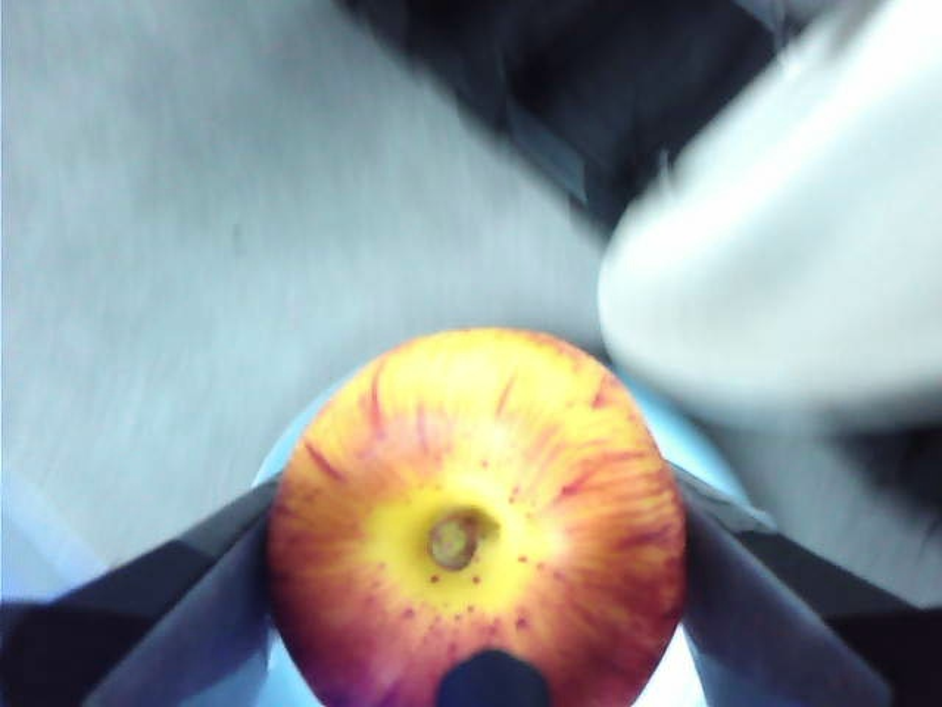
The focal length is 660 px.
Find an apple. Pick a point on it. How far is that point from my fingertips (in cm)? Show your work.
Where the fingertips would meet: pixel (482, 479), depth ≈ 13.4 cm
Apple: pixel (479, 500), depth ≈ 9.3 cm
Forward = object depth - fingertip depth = 9.3 - 13.4 = -4.1 cm
Right of the fingertips ≈ 0.0 cm
Down from the fingertips ≈ -0.5 cm
Total distance = sqrt(forward^2 + right^2 + down^2) = sqrt((-4.1)^2 + 0.0^2 + (-0.5)^2) = 4.1 cm
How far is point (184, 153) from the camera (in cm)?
29.1
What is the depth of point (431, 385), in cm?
9.8
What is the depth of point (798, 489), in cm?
25.5
